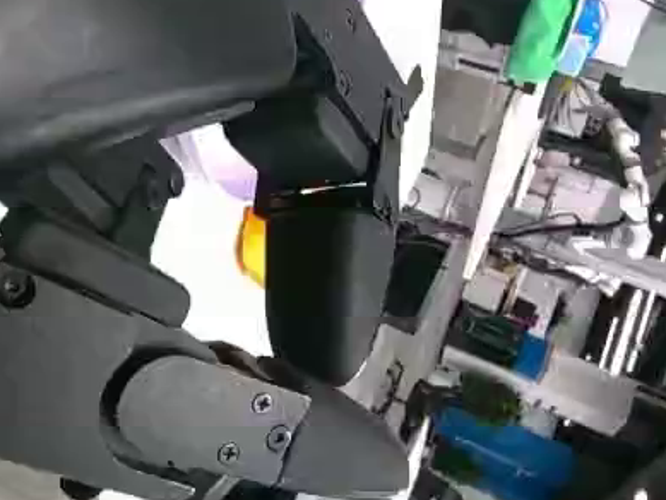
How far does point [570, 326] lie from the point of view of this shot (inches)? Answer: 222 inches
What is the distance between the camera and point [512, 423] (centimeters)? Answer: 558 centimeters
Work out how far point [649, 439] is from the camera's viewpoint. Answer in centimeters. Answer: 531 centimeters
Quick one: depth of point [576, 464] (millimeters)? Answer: 5414 millimeters
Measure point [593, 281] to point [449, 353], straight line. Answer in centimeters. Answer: 331 centimeters
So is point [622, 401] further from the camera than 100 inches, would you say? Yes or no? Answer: yes
